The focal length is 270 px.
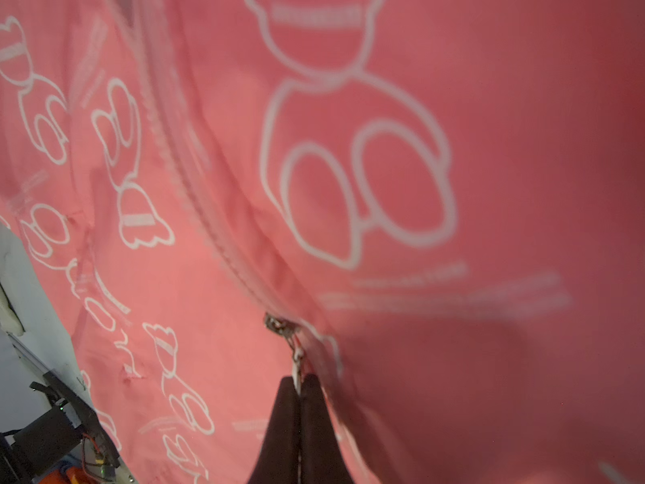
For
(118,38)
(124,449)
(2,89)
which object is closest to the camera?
(118,38)

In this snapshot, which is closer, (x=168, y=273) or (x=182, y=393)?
(x=168, y=273)

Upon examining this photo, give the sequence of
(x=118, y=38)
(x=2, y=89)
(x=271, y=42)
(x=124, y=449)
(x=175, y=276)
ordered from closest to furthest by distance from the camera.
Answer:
(x=271, y=42), (x=118, y=38), (x=175, y=276), (x=2, y=89), (x=124, y=449)

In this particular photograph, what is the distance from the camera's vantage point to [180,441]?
0.159 metres

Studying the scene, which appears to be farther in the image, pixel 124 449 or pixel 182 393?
pixel 124 449

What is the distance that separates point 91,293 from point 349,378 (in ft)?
0.479

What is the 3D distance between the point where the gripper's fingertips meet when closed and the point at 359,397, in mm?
21

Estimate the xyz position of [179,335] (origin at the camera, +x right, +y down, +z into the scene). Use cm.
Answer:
(-6.4, 3.9, 11.6)

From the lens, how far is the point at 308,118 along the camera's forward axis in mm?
61

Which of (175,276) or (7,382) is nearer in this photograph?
(175,276)

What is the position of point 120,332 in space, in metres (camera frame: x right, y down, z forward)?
(-0.112, 0.047, 0.140)

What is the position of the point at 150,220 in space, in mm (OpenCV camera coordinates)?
(-66, -8, 97)

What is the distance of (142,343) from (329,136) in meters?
0.140

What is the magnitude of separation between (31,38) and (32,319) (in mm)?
400

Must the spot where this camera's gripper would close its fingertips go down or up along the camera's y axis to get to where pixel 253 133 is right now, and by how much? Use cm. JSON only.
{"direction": "up", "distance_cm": 7.5}

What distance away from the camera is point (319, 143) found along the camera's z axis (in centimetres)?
6.3

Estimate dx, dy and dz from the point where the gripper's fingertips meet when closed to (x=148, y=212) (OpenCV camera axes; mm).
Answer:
(-57, -61, 1)

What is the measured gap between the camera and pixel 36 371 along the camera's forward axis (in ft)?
1.488

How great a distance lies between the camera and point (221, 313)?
103mm

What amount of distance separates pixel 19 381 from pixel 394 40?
83.8 centimetres

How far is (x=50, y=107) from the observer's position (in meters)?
0.114

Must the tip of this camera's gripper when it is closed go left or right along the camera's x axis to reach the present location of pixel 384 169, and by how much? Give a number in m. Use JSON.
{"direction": "right", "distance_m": 0.022}

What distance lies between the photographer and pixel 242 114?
0.216 ft

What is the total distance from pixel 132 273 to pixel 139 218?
29 millimetres

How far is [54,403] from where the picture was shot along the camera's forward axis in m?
0.390

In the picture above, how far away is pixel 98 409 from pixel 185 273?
0.540 ft

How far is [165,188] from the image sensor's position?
0.290 ft
